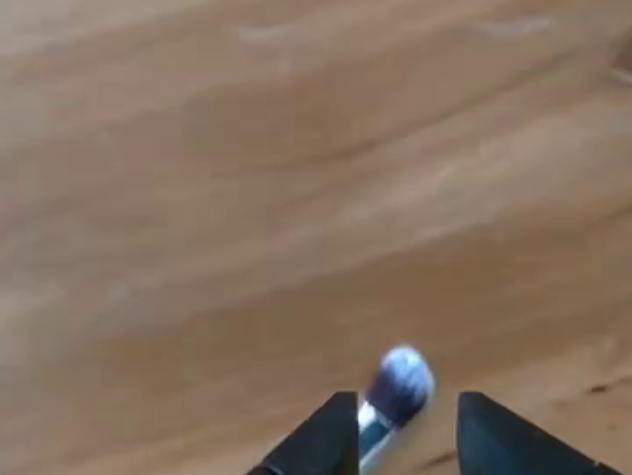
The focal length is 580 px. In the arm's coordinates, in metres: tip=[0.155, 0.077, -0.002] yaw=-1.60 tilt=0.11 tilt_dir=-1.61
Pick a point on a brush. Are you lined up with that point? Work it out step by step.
Brush: pixel (392, 389)
Spot straight below the gripper: (401, 370)
Offset right in the picture ~ -0.001 m
Offset up in the picture ~ -0.004 m
Picture right, in the arm's axes = (cos(yaw), sin(yaw)) = (cos(-1.60), sin(-1.60)) = (-0.029, -1.000)
Picture up, in the arm's axes = (-sin(yaw), cos(yaw)) = (1.000, -0.029)
Move = offset right * picture right + offset up * picture up = -0.001 * (-0.029, -1.000) + (-0.004) * (1.000, -0.029) = (-0.004, 0.001) m
Goal = tip + move = (0.155, 0.077) + (-0.004, 0.001) = (0.151, 0.078) m
Distance to move = sqrt((-0.004)**2 + 0.001**2) = 0.004 m
Lined up (within 0.02 m)? 0.004 < 0.02, so yes
